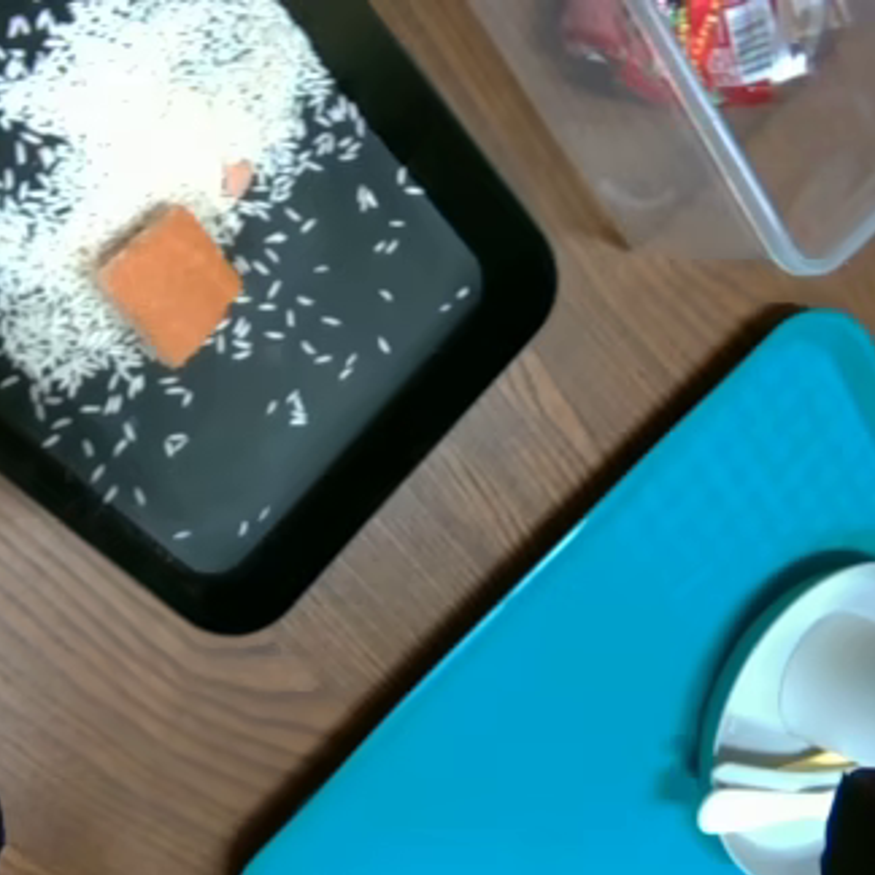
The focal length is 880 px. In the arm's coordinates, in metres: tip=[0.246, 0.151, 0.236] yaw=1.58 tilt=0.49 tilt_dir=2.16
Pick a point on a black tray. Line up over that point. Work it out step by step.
Black tray: pixel (276, 476)
Where the gripper would land: (134, 460)
Error right in the image ≈ 0.052 m
Error up in the image ≈ -0.009 m
Image right, in the arm's axes = (cos(yaw), sin(yaw)) = (cos(1.58), sin(1.58)) = (-0.009, 1.000)
Image up, in the arm's axes = (-sin(yaw), cos(yaw)) = (-1.000, -0.009)
Move = error right × image right + error up × image up = 0.052 × (-0.009, 1.000) + (-0.009) × (-1.000, -0.009) = (0.009, 0.052) m
Target = tip + move = (0.246, 0.151) + (0.009, 0.052) = (0.255, 0.203) m
Distance to move = √(0.009² + 0.052²) = 0.053 m
Lined up before the move (within 0.02 m)? 0.053 ≥ 0.02, so no
